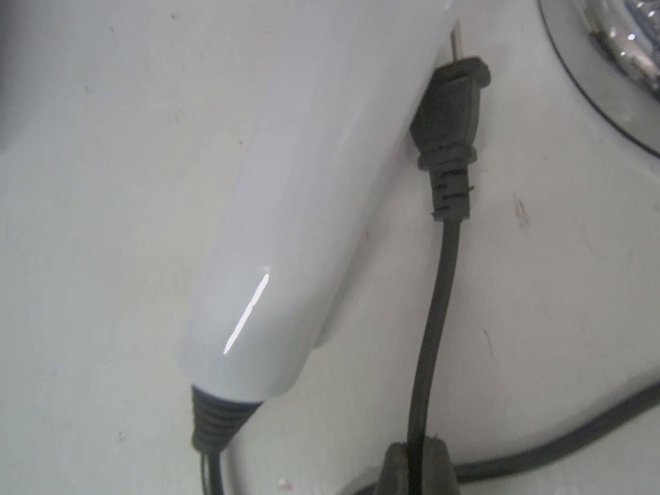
Operator: Distance between the spot at pixel (288, 345) and the spot at pixel (589, 291) please
(in inches) Just the number.
Robot: 3.5
Operator: Distance from the spot at pixel (488, 378) to the spot at pixel (407, 201) (inches)? Just the number.
Robot: 2.3
Operator: How far from the camera would you say the spot at pixel (589, 291) is (inches)? Just the number.
Robot: 3.4
Operator: The spot at pixel (65, 74) closer than the spot at pixel (592, 341)? (yes/no)
Robot: no
Operator: Looking at this photo, what's the depth of the spot at pixel (488, 378) (inches)? Just the number.
Robot: 3.7
Operator: Compute the depth of the spot at pixel (288, 345) in camera coordinates. (in inches) Just the number.
Robot: 3.4
Operator: How far does the spot at pixel (407, 201) lie from the point of view of this shot (inches)? Just the number.
Robot: 4.2
Operator: From where this photo was taken, how far away is the spot at pixel (476, 170) (inches)? Just the number.
Robot: 4.0
